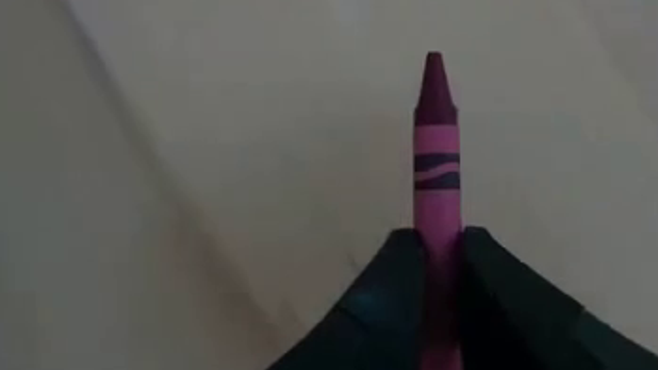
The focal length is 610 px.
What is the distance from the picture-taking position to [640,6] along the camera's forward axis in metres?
0.12

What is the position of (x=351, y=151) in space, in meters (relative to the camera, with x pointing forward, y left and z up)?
(0.128, -0.005, 0.007)

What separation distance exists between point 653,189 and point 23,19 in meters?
0.14

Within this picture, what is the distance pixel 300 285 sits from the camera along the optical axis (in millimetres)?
129

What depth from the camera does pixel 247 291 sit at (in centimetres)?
12.9

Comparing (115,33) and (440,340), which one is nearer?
(440,340)

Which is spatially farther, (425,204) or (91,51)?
(91,51)

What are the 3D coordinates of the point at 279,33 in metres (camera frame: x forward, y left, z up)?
(0.127, 0.010, 0.032)

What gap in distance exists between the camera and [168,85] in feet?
0.42

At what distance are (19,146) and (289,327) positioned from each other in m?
0.07

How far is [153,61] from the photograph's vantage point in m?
0.13

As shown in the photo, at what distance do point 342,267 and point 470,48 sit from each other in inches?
2.09

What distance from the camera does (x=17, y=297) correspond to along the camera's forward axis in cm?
13.1

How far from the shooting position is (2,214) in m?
0.13

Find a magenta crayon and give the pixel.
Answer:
(438, 119)

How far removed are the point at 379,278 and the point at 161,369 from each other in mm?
66

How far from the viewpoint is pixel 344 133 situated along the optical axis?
12.8cm
